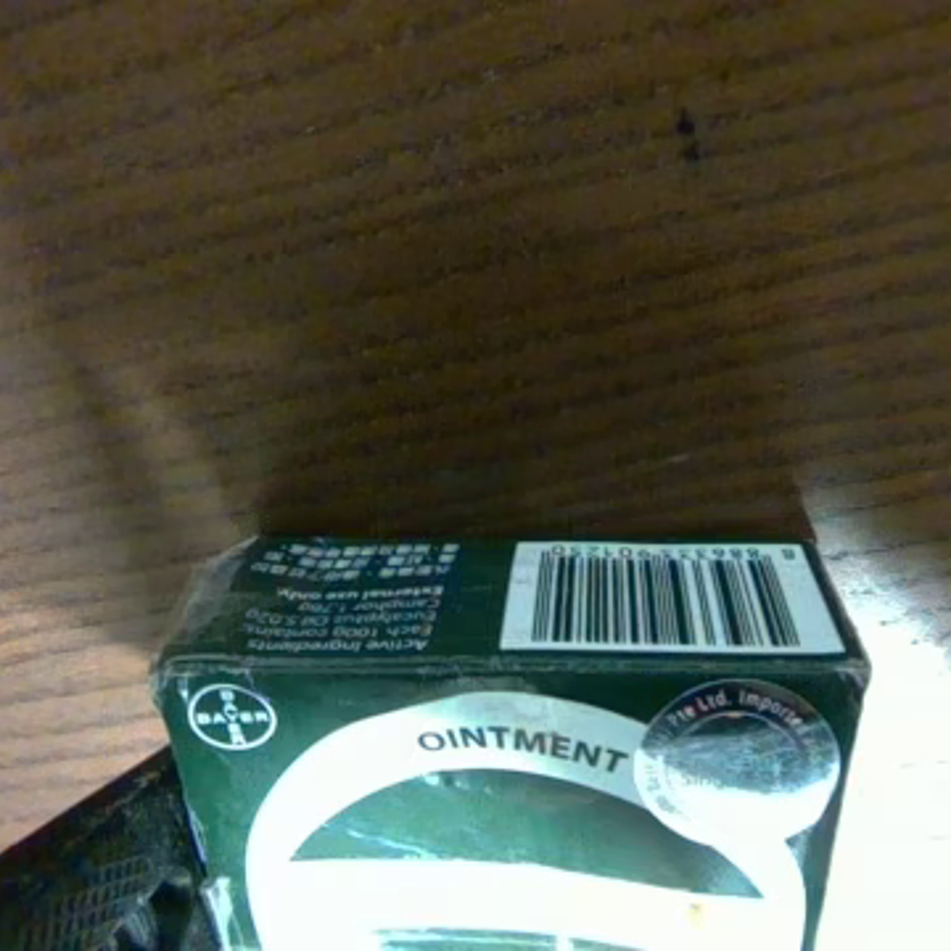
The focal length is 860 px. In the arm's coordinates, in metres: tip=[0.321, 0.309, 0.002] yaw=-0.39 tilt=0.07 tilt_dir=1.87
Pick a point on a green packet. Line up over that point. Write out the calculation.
Green packet: at (513, 735)
Spot straight below the gripper: (601, 786)
Offset right in the picture ≈ -0.007 m
Offset up in the picture ≈ 0.018 m
Picture right, in the arm's axes = (cos(yaw), sin(yaw)) = (cos(-0.39), sin(-0.39)) = (0.925, -0.380)
Picture up, in the arm's axes = (-sin(yaw), cos(yaw)) = (0.380, 0.925)
Move = offset right · picture right + offset up · picture up = -0.007 · (0.925, -0.380) + 0.018 · (0.380, 0.925) = (0.000, 0.019) m
Target = tip + move = (0.321, 0.309) + (0.000, 0.019) = (0.321, 0.328) m
Length of the move = √(0.000² + 0.019²) = 0.019 m
Lined up before moving (within 0.02 m)? 0.019 < 0.02, so yes
